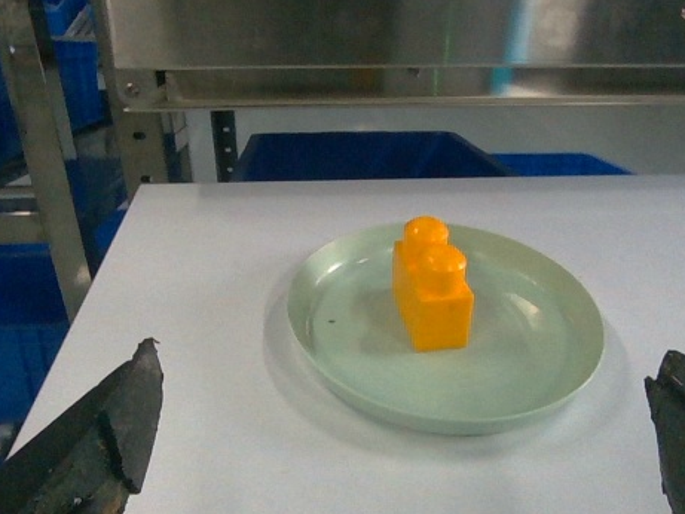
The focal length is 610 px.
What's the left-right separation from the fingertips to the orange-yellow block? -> right by 3.4 cm
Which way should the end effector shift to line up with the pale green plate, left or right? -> right
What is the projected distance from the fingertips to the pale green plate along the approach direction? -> about 19.9 cm
